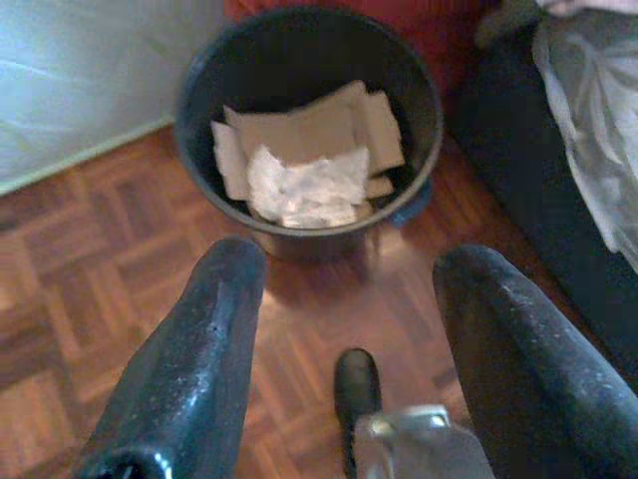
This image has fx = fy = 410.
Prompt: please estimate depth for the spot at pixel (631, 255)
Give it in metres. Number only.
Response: 0.497

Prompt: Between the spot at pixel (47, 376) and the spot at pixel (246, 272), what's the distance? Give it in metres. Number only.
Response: 0.709

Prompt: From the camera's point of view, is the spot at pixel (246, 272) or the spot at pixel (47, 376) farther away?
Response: spot at pixel (47, 376)

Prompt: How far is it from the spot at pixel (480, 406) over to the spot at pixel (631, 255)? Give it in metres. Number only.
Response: 0.551

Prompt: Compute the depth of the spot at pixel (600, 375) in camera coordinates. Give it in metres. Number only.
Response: 0.058

